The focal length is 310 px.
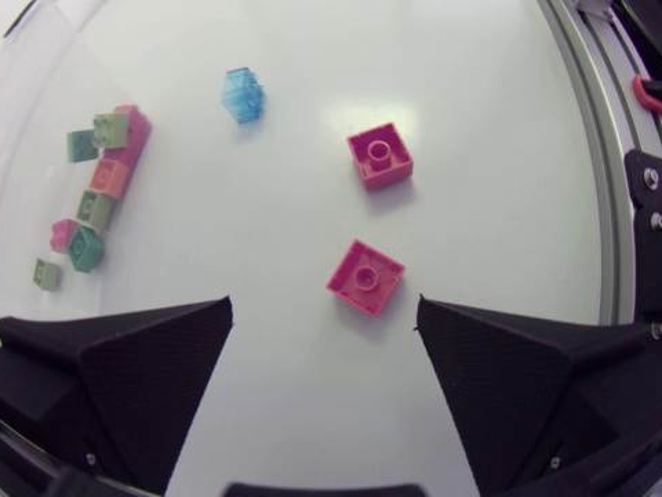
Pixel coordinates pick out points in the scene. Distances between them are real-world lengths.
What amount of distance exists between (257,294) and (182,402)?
128 millimetres

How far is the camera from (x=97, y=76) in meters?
0.17

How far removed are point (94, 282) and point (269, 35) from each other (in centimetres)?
29.5

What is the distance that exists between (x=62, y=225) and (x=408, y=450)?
300mm

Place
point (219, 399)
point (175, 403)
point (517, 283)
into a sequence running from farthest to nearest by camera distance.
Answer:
point (219, 399) → point (517, 283) → point (175, 403)

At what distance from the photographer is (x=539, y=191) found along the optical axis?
174 mm

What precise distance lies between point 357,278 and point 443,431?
4.36 inches

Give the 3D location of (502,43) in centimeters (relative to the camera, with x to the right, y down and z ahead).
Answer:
(15.4, -17.6, 20.1)

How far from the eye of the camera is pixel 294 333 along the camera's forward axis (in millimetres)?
190

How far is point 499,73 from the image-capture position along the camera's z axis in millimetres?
196

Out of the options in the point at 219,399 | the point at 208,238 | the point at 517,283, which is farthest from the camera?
the point at 208,238

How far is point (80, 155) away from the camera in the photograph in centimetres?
18.4

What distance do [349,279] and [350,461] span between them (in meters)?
0.12

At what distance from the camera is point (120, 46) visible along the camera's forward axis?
32.6 centimetres

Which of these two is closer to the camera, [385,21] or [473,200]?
[473,200]

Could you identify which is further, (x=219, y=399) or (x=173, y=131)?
(x=173, y=131)

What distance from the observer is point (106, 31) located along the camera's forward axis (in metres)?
0.36

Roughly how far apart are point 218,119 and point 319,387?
0.730 feet

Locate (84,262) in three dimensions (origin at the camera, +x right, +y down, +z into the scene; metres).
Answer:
(-0.217, 0.018, 0.214)

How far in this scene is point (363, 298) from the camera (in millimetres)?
176

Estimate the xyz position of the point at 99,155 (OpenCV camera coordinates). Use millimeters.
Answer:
(-197, -75, 204)

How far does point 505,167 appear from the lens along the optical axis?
0.599 feet
